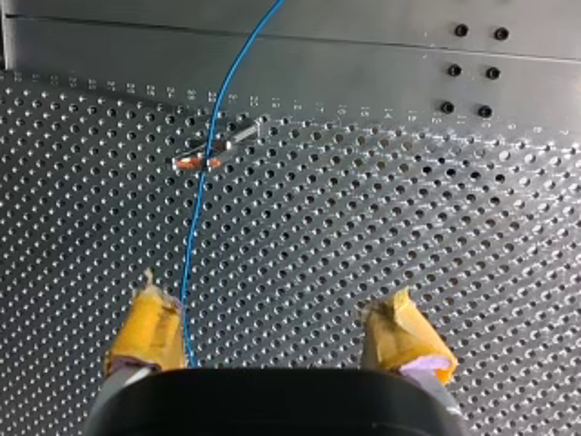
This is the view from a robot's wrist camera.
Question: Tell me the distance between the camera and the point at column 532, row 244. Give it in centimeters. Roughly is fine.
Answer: 49 centimetres

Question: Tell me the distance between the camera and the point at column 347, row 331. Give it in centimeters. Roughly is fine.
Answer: 55 centimetres

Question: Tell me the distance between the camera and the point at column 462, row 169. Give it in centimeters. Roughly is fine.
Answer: 48 centimetres

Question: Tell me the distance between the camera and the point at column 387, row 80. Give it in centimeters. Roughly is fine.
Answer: 47 centimetres

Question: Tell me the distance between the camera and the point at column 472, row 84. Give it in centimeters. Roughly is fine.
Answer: 46 centimetres

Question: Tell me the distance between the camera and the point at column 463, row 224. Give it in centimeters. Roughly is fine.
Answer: 50 centimetres

